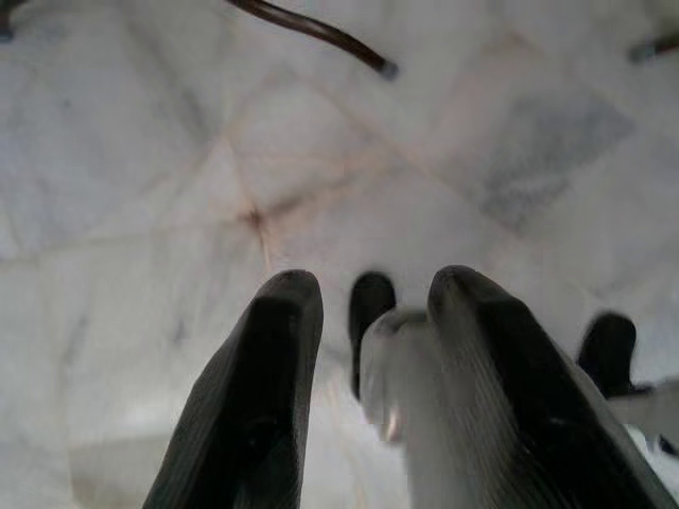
the point at (575, 19) / the point at (62, 374) distance (centimetres) ... 107.6
sensor-to-point at (96, 296) distance (centimetres) ... 70.4
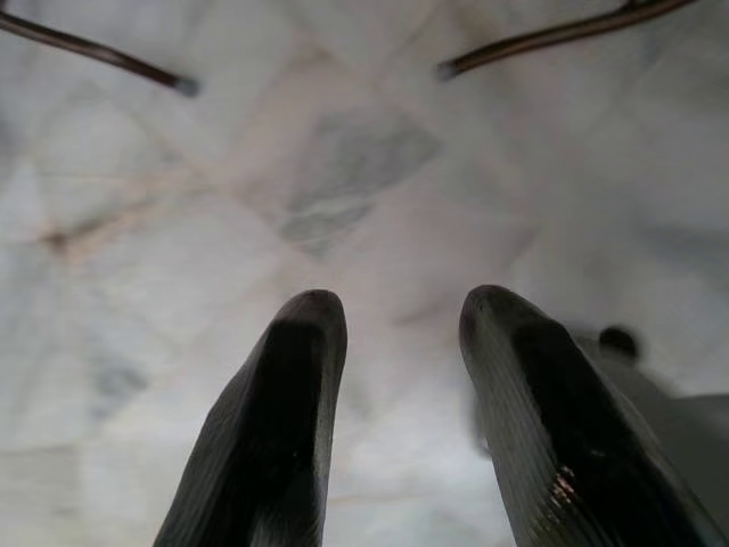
the point at (17, 329) / the point at (132, 220) distance (centimetres) ... 27.2
sensor-to-point at (305, 113) distance (centimetres) ... 71.6
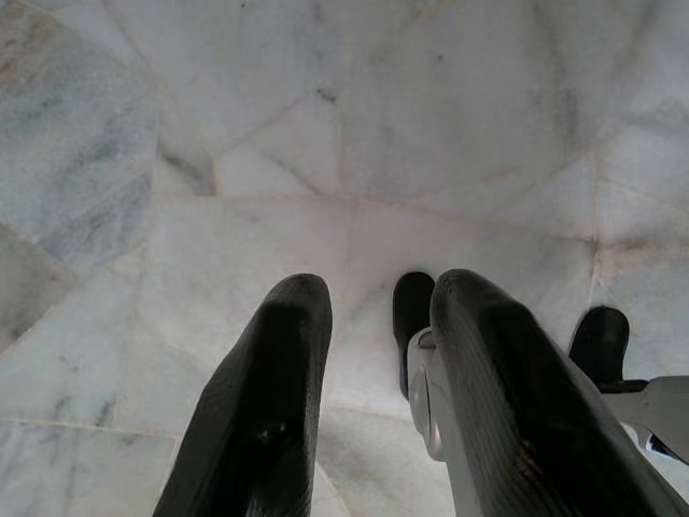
the point at (388, 446) / the point at (237, 215) distance (centimetres) ... 43.4
sensor-to-point at (237, 215) distance (centimetres) ... 69.7
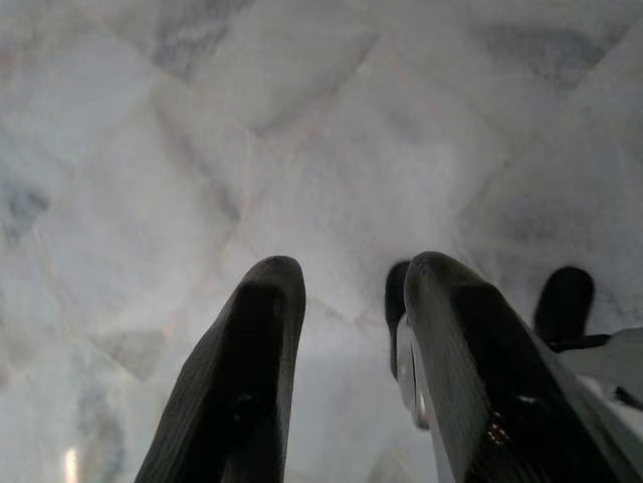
the point at (342, 293) / the point at (131, 294) distance (centimetres) ... 37.2
sensor-to-point at (126, 276) distance (centimetres) ... 71.7
